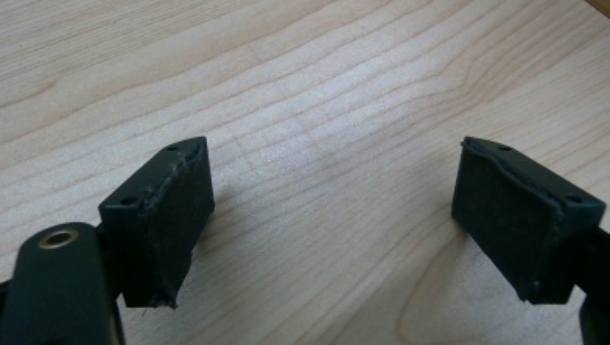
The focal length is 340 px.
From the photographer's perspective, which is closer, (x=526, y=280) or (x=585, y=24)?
(x=526, y=280)

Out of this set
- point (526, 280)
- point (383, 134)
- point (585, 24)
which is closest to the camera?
point (526, 280)

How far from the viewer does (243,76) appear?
12.1 centimetres

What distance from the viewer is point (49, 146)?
108 millimetres

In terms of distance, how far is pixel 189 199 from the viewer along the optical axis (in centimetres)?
8.0

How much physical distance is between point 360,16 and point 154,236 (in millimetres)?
114

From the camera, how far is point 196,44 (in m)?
0.13

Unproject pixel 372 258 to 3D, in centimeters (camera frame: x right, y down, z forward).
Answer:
(1.9, 2.4, 9.5)

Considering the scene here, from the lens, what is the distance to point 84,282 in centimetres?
5.2

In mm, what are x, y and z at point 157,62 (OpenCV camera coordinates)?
(-54, -40, 123)

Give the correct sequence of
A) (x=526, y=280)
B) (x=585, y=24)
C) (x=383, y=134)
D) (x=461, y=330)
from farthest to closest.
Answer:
(x=585, y=24), (x=383, y=134), (x=461, y=330), (x=526, y=280)

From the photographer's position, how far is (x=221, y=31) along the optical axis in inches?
5.11

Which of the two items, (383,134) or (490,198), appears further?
(383,134)

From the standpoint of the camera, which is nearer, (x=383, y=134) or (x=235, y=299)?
(x=235, y=299)

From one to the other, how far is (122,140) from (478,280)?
0.12 m

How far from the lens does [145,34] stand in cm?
12.9

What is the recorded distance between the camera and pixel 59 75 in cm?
12.0

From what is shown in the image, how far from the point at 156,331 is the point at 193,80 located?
0.266 ft

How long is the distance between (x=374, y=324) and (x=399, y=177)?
4.3 centimetres

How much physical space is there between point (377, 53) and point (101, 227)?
0.10 metres

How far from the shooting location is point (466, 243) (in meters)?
0.10

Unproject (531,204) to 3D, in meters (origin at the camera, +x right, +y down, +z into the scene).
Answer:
(0.042, 0.006, 0.062)

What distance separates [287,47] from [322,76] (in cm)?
1.9
